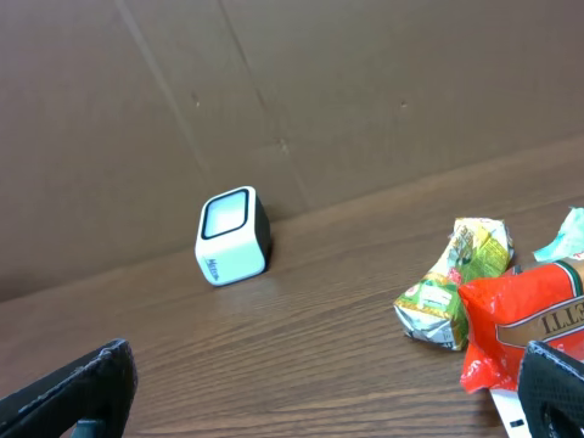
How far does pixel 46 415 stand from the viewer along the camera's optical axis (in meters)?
0.070

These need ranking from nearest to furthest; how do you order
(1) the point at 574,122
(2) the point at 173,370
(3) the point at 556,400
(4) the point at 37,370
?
(3) the point at 556,400 → (2) the point at 173,370 → (1) the point at 574,122 → (4) the point at 37,370

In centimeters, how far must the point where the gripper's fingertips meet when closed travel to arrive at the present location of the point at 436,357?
24.8

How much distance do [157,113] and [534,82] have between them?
1.848ft

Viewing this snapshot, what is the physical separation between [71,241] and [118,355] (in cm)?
82.8

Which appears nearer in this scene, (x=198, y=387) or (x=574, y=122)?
(x=198, y=387)

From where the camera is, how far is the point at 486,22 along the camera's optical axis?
0.488 meters

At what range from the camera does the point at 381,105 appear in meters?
0.567

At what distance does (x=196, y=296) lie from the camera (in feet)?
1.848

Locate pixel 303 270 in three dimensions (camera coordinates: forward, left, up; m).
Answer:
(0.508, -0.016, -0.066)

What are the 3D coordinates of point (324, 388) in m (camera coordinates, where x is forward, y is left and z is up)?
(0.326, -0.027, -0.141)

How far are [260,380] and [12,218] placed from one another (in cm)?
70.9

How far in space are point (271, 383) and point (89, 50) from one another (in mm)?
565

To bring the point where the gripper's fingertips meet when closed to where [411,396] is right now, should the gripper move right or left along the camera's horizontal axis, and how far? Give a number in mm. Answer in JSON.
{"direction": "right", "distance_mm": 81}

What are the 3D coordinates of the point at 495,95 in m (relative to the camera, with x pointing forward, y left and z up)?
(0.526, -0.285, 0.173)

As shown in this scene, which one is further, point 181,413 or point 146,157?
point 146,157

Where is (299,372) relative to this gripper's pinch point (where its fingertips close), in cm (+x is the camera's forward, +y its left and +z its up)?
(26.0, 0.0, -10.3)

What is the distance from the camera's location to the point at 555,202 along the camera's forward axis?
41.2 cm

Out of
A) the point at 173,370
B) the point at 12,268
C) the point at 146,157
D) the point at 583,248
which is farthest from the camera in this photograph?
the point at 12,268

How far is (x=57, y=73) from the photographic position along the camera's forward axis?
655 millimetres

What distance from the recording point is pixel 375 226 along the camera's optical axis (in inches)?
20.83

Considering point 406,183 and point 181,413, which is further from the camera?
point 406,183

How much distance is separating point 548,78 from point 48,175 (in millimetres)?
836

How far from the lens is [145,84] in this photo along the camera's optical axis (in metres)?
0.631

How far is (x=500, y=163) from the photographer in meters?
0.540

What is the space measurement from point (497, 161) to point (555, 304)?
0.409 metres

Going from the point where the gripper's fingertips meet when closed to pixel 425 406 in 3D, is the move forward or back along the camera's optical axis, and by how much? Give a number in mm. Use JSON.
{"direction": "forward", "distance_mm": 178}
